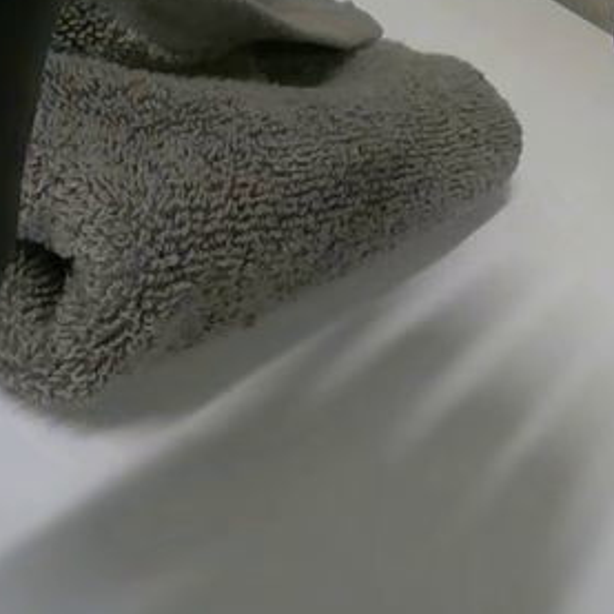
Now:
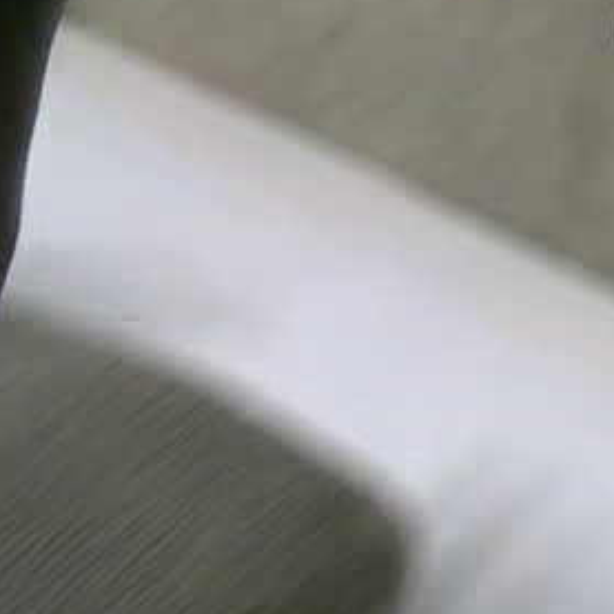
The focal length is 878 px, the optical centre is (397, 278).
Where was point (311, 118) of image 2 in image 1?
out of view
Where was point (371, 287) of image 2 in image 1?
out of view
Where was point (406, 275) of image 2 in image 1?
out of view
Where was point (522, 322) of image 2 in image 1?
out of view
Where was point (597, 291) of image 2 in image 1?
out of view
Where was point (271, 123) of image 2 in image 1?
out of view
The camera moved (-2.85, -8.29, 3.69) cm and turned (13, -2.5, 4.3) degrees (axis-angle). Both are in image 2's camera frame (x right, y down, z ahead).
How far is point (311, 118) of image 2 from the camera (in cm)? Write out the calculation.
In image 1: out of view, so can't triangulate
Estimated depth ≈ 78.1 cm
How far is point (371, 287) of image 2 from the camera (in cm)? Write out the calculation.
In image 1: out of view, so can't triangulate
Estimated depth ≈ 53.7 cm
